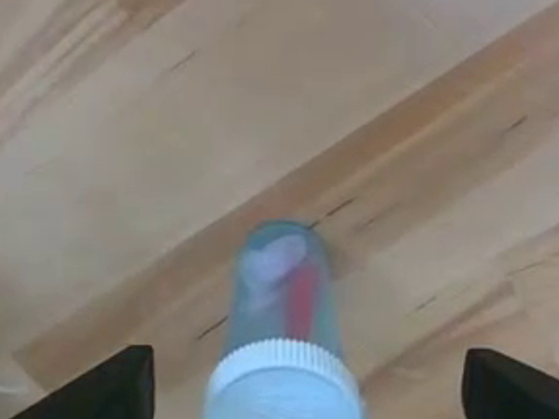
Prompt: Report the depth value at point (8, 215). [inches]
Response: About 5.9 inches from the camera.

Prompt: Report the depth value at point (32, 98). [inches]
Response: About 5.5 inches from the camera.

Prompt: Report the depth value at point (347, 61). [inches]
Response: About 5.4 inches from the camera.

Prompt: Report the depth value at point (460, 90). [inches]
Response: About 5.5 inches from the camera.

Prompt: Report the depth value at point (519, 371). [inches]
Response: About 3.7 inches from the camera.

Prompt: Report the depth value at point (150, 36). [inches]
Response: About 5.3 inches from the camera.

